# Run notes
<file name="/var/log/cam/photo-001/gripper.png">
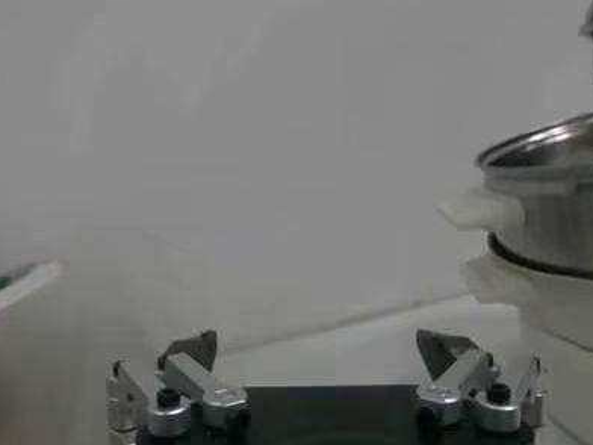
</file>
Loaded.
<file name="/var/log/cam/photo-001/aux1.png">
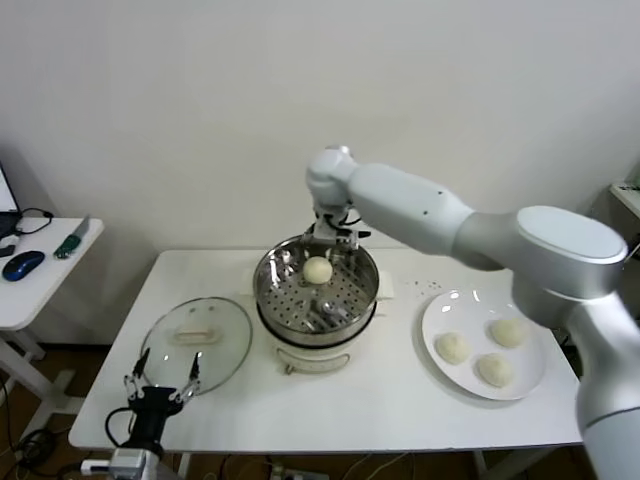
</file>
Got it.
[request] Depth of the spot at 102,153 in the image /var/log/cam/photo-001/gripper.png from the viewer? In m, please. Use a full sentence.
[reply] Looking through the camera, the spot at 102,153 in the image /var/log/cam/photo-001/gripper.png is about 0.701m away.
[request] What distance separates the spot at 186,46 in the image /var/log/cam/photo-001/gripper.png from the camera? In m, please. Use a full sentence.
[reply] The spot at 186,46 in the image /var/log/cam/photo-001/gripper.png has a depth from the camera of 0.667m.
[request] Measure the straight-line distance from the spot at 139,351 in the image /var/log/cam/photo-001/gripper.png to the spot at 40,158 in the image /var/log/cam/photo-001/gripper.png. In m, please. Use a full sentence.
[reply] The segment joining the spot at 139,351 in the image /var/log/cam/photo-001/gripper.png and the spot at 40,158 in the image /var/log/cam/photo-001/gripper.png has a length of 0.320m.
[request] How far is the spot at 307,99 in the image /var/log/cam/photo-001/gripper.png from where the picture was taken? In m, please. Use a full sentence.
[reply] The distance between the lens and the spot at 307,99 in the image /var/log/cam/photo-001/gripper.png is 0.670m.
